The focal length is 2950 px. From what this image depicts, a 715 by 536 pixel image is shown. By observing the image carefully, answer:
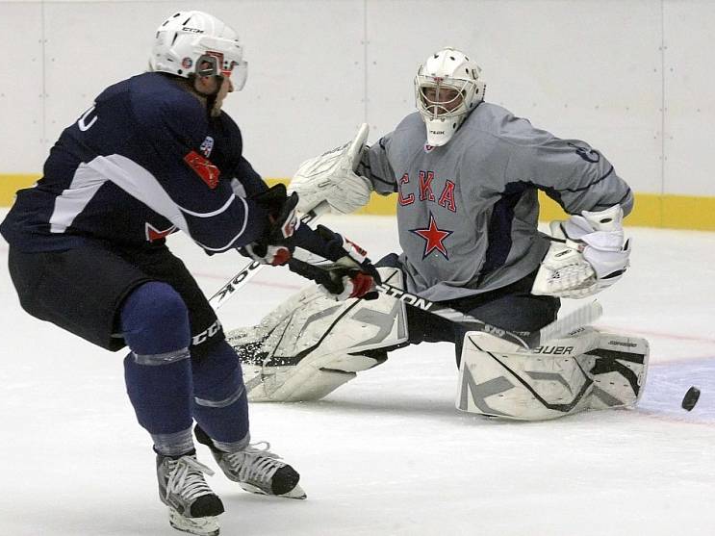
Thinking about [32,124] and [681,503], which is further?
[32,124]

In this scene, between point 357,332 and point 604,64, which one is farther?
point 604,64

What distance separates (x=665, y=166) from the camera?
1466 centimetres

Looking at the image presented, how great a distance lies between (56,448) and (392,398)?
1.47 m

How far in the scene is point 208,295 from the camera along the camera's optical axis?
11.3m

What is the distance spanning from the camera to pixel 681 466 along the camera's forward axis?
6.27 meters

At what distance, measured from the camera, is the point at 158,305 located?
5.07 meters

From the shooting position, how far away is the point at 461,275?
25.1 feet

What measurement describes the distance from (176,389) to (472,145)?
2474 mm

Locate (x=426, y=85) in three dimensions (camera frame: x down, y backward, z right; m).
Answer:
(-0.48, -7.71, 0.18)

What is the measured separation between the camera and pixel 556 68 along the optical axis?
49.9 feet

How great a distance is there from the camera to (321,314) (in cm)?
775

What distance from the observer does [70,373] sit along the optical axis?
849 cm

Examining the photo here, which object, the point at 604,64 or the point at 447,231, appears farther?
the point at 604,64

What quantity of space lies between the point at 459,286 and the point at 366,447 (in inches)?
41.2

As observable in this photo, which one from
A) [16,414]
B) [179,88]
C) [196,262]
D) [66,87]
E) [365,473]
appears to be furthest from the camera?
[66,87]

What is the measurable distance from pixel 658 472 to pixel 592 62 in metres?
8.96

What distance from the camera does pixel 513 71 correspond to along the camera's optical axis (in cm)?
1544

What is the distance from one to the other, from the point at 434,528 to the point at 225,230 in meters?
0.66

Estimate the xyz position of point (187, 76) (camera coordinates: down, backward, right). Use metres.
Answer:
(-0.35, -5.40, -0.31)

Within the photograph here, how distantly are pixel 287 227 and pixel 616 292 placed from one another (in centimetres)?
614

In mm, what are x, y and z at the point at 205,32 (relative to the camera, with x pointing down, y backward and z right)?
(-433, -5407, -279)

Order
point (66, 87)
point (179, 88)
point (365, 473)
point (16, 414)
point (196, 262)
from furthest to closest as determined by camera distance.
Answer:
1. point (66, 87)
2. point (196, 262)
3. point (16, 414)
4. point (365, 473)
5. point (179, 88)
